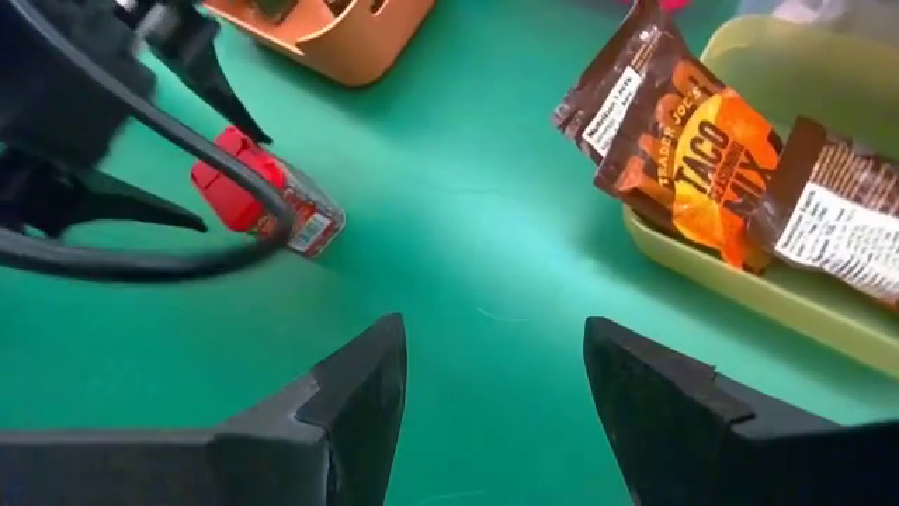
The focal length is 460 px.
How much should the hand move in the plane perpendicular to the gripper's axis to point right at the sachets at (703, 146)? Answer: 4.3in to the right, then 1.1in up
How far apart sideways are the gripper tips and the yellow bin at (784, 271), and in what direction? Answer: 6.5in to the right
I need the approach-axis distance from the fingertips to the yellow bin at (784, 271). Answer: about 5.1in
how far forward along the tool axis is the sachets at (703, 146) relative to the finger tips Answer: about 5.2in
